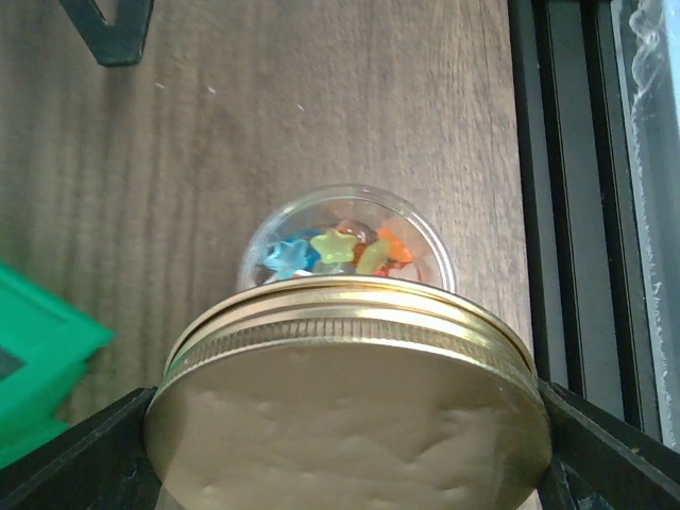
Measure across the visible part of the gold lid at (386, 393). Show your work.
Real span ≈ 6.7 cm
Opposite edges: (156, 393), (538, 393)
Span in pixels = 538 - 156 = 382 px
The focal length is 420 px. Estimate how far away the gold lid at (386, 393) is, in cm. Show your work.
Depth = focal length × real span / span in pixels = 420 × 6.7 / 382 = 7.4 cm
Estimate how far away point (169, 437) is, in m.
0.078
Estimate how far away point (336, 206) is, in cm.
22.1
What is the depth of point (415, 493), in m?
0.080
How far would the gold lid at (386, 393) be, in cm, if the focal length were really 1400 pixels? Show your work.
Depth = focal length × real span / span in pixels = 1400 × 6.7 / 382 = 24.6 cm
